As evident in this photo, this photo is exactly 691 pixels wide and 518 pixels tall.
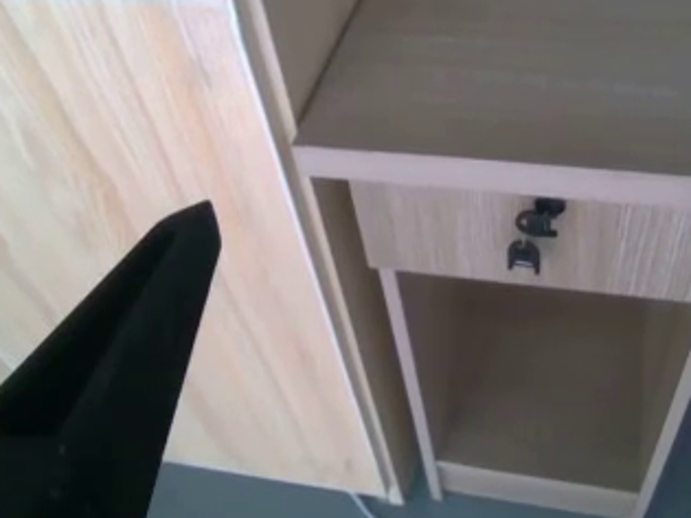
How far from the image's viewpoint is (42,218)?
2.060 feet

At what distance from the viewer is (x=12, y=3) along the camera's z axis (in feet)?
1.503

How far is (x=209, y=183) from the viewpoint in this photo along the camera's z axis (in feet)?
1.773

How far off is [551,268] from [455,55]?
176 mm

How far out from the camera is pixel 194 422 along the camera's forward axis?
0.887 meters

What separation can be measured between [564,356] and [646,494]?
215mm

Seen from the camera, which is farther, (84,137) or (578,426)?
(578,426)

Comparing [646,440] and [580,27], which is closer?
[580,27]

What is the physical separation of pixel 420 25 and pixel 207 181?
0.203 m

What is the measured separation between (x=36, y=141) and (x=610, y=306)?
77.1 centimetres

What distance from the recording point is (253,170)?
0.519m

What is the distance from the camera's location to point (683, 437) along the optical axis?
0.996 metres

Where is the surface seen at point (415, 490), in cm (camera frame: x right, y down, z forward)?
(10.3, 32.8, 101.5)

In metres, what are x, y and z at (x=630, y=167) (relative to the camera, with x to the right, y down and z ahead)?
(0.180, -0.057, 0.434)

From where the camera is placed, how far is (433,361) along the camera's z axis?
31.71 inches

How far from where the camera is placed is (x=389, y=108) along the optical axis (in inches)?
19.77

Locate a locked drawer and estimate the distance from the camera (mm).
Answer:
(560, 240), 511 mm

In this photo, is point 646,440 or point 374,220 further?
point 646,440
